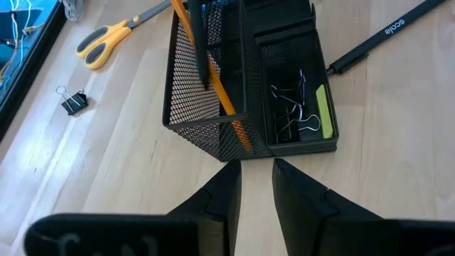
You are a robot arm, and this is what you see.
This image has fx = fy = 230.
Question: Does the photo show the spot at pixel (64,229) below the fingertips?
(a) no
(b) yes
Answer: b

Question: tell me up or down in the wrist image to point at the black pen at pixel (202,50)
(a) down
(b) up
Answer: b

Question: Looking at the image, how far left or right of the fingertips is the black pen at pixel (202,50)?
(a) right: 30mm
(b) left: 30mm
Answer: b

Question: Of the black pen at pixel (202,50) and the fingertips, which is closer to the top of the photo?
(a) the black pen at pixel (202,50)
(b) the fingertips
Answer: a

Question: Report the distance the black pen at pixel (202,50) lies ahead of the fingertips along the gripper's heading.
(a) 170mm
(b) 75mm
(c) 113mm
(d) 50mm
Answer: b

